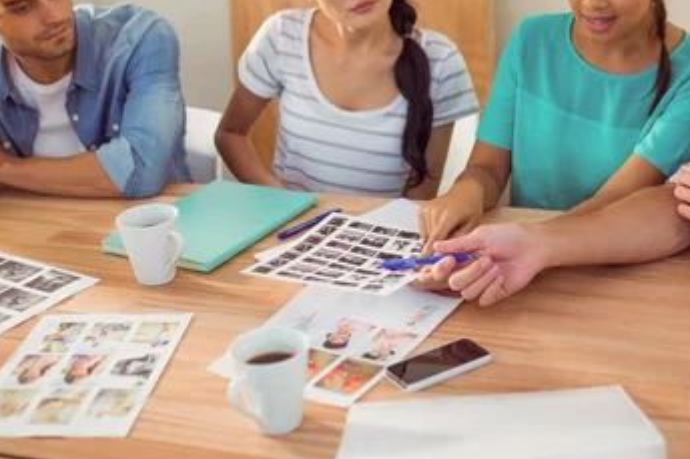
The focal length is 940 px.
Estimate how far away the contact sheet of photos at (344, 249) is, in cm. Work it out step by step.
Edges: (259, 256), (413, 279)
True size ≈ 22.9 cm
Size in pixels = √((413 − 259)² + (279 − 256)²) = 156 px
Depth = focal length × true size ÷ size in pixels = 940 × 22.9 ÷ 156 = 138.0 cm
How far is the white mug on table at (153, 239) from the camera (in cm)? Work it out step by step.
Edges: (149, 202), (149, 286)
True size ≈ 11.4 cm
Size in pixels = 286 − 202 = 84 px
Depth = focal length × true size ÷ size in pixels = 940 × 11.4 ÷ 84 = 127.6 cm
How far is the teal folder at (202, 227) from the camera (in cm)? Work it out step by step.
Edges: (103, 251), (315, 198)
True size ≈ 34.9 cm
Size in pixels = √((315 − 103)² + (251 − 198)²) = 219 px
Depth = focal length × true size ÷ size in pixels = 940 × 34.9 ÷ 219 = 149.8 cm
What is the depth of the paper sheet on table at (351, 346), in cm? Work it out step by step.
Edges: (266, 321), (443, 321)
True size ≈ 21.8 cm
Size in pixels = 443 − 266 = 177 px
Depth = focal length × true size ÷ size in pixels = 940 × 21.8 ÷ 177 = 115.8 cm
